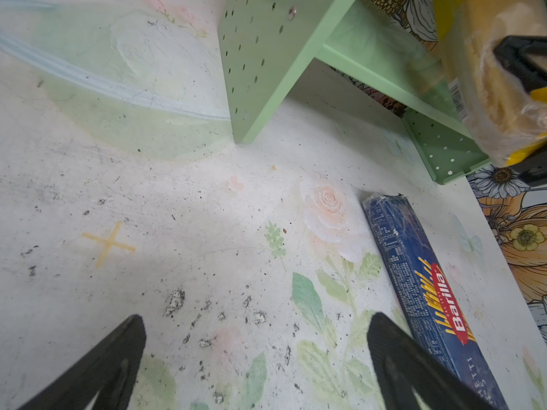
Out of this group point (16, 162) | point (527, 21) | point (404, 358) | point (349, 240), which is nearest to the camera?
point (404, 358)

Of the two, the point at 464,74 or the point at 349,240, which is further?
the point at 349,240

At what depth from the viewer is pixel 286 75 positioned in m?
0.179

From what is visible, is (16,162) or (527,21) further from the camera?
(527,21)

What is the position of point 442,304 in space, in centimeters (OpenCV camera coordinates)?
(19.3, 10.6, 28.2)

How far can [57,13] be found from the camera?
19.5 centimetres

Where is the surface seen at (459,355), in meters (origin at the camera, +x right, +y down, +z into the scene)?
(0.199, 0.151, 0.266)

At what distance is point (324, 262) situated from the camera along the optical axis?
257 mm

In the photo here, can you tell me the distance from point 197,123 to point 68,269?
161 mm

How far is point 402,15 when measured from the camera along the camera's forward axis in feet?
1.435

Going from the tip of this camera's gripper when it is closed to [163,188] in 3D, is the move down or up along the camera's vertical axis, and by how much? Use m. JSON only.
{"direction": "up", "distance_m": 0.062}

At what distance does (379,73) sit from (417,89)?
0.271ft

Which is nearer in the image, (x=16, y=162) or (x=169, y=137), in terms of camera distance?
(x=16, y=162)

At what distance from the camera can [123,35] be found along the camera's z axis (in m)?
0.227

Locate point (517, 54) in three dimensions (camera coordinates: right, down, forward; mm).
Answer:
(192, -111, 192)

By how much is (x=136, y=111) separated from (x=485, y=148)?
12.74 inches

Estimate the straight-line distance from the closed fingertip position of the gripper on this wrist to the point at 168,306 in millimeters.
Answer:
94

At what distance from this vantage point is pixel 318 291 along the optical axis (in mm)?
237

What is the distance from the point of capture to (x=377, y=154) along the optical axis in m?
0.442

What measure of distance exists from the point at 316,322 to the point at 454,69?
0.842 ft

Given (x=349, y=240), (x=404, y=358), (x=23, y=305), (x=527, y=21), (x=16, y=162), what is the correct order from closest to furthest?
(x=404, y=358)
(x=23, y=305)
(x=16, y=162)
(x=527, y=21)
(x=349, y=240)

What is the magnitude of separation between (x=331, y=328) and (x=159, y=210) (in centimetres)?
18.8

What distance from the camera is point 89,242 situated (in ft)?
0.480

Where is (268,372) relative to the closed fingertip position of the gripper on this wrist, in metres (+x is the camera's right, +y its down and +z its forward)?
(0.003, 0.072, 0.085)

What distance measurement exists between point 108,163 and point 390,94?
25.7 cm

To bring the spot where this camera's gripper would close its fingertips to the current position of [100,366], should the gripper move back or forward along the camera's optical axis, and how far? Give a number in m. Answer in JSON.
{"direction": "back", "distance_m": 0.030}

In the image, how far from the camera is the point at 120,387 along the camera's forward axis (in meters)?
0.078
